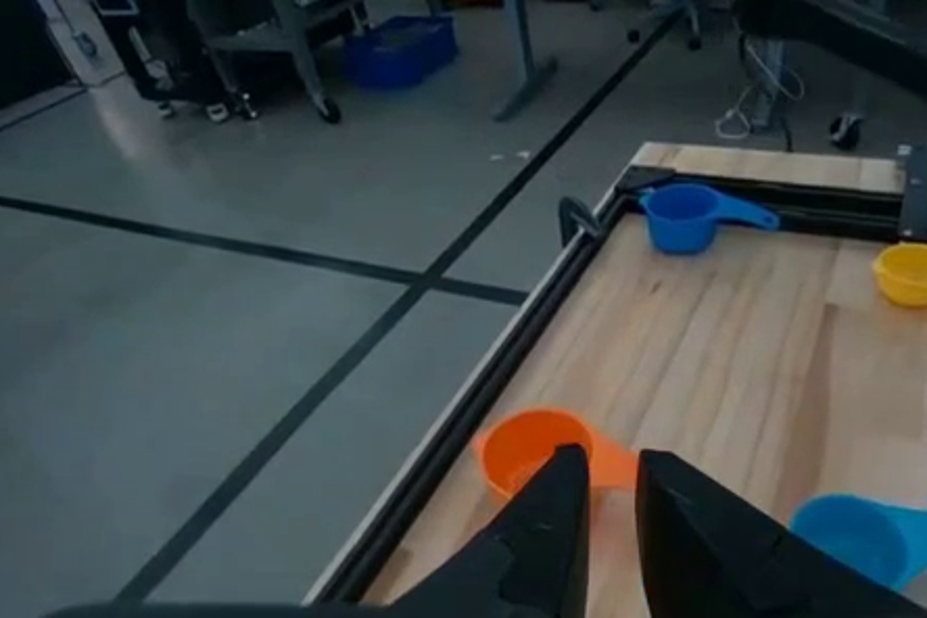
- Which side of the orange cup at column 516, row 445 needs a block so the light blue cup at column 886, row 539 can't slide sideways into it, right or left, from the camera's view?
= right
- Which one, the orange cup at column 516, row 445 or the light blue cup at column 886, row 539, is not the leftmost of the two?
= the light blue cup
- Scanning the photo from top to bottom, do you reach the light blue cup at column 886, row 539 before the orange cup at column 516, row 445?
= no
